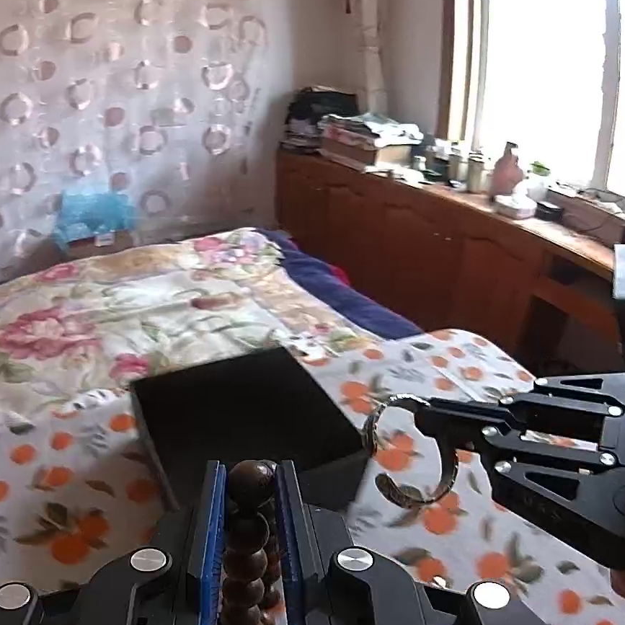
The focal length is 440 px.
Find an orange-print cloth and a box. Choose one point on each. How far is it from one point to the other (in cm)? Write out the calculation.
Orange-print cloth: at (41, 503), depth ≈ 28.2 cm
Box: at (257, 406), depth ≈ 36.2 cm
Difference across the image ≈ 16.9 cm
Depth difference = 36.2 − 28.2 = 8.0 cm
Total distance = √(difference across the image² + depth difference²) = √(16.9² + 8.0²) = 18.7 cm
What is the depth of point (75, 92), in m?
1.564
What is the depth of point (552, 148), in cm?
134.3
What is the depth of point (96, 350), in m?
0.951
